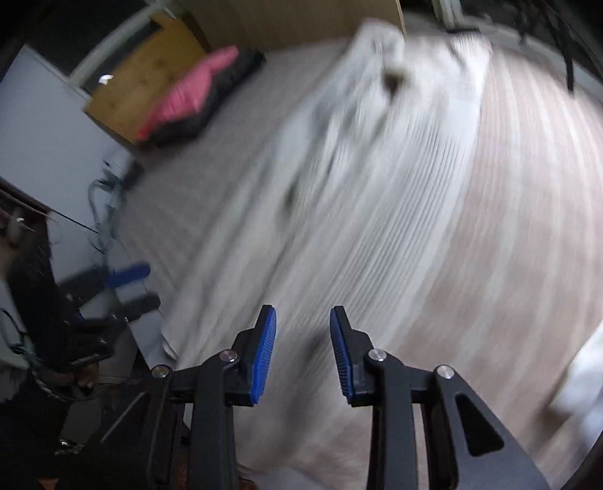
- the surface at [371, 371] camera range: 2.7 in
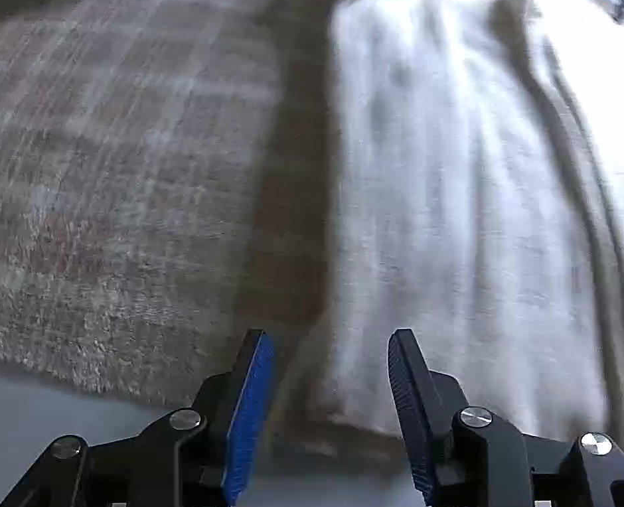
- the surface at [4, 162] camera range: 6.4 in
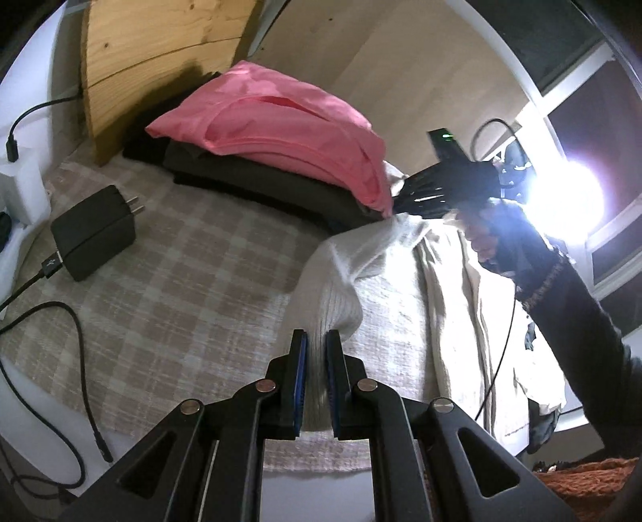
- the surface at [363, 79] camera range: 13.9 in
